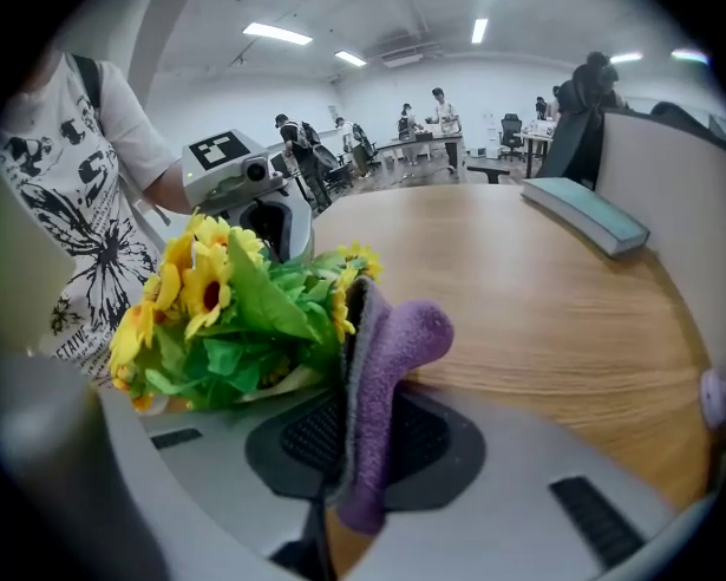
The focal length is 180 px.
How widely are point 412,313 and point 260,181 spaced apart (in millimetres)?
186

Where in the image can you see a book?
(588,216)

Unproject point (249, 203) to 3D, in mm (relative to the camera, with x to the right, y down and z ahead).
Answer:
(-115, -88, 153)

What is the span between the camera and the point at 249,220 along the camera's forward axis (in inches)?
5.87

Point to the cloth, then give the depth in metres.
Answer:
(392, 345), 0.086 metres

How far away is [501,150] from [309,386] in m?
5.63

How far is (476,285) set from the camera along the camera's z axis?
18.4 cm

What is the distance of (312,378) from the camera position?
90 mm

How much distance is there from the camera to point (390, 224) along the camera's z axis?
33.8 centimetres

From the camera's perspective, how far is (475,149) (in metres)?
3.29

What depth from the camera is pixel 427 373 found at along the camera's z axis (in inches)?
5.50

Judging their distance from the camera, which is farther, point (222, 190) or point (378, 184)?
point (378, 184)

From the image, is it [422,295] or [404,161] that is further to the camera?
[404,161]

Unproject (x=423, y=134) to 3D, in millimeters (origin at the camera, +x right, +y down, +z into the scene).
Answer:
(783, -2073, 1823)

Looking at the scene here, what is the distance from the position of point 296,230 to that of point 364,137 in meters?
5.36

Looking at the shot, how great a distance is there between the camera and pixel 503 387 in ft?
0.36

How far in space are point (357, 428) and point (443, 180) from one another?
11.751 feet

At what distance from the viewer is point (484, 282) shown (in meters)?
0.18

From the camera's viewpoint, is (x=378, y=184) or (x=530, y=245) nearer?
(x=530, y=245)
